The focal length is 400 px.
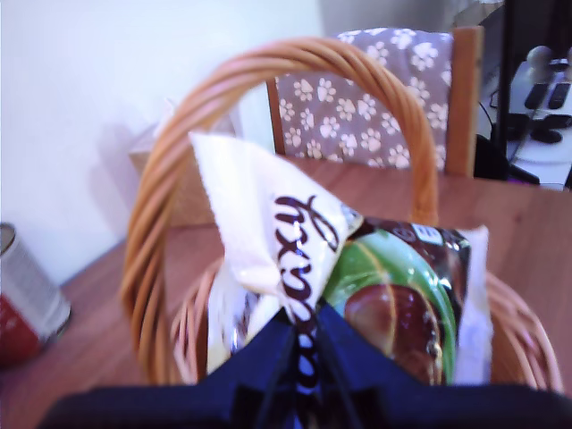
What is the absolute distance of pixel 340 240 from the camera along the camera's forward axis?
5.12 inches

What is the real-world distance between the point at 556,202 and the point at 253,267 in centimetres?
44.0

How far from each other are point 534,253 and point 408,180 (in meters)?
0.192

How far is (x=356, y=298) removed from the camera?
0.135 metres

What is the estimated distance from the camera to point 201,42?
62.8 centimetres

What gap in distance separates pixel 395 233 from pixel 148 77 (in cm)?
52.7

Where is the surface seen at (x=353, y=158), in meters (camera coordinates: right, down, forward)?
(0.094, -0.093, 0.619)

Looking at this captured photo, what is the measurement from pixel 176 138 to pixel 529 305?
1.086 feet

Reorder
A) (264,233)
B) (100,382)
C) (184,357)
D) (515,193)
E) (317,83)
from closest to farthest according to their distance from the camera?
(264,233) → (184,357) → (100,382) → (515,193) → (317,83)

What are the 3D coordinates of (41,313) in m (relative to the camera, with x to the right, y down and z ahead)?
(-0.265, 0.099, 0.430)

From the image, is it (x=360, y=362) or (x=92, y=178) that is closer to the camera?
(x=360, y=362)

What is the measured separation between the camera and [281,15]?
758 millimetres

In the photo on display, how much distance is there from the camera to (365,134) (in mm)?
590

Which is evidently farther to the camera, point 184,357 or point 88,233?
point 88,233

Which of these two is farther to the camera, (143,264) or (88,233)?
(88,233)

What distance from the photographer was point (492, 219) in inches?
17.45

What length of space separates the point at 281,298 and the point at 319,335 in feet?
0.057

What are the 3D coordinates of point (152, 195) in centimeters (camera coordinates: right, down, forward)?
(-4.7, -0.8, 13.6)

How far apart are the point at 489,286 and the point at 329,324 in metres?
0.153

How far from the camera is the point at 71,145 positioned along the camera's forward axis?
51.0 cm

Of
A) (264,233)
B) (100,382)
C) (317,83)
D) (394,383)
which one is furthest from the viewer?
(317,83)

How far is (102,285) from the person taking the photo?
20.17 inches

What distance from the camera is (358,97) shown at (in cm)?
57.4
